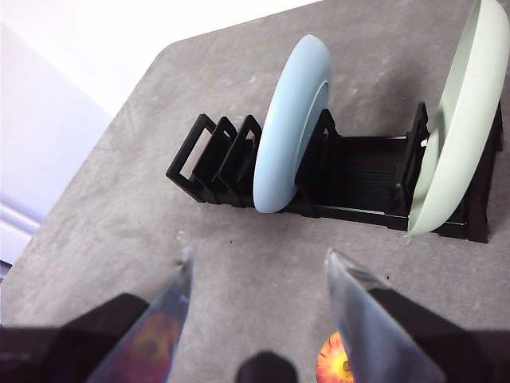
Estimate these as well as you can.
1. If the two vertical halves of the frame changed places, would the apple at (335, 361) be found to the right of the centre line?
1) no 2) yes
1)
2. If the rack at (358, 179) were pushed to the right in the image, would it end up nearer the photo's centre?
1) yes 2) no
2)
